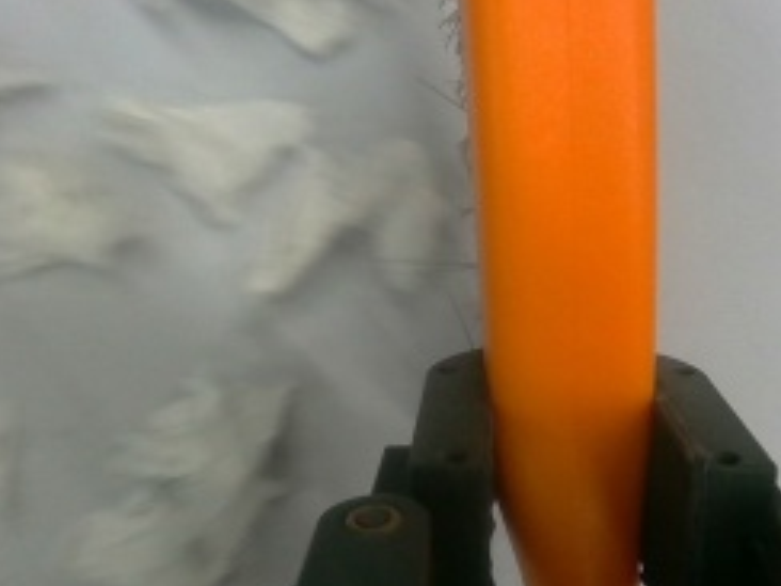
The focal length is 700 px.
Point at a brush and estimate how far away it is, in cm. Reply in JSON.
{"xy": [574, 228], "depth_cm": 8.4}
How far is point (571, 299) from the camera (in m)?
0.09
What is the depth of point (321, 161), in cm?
16.7
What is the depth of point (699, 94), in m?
0.18
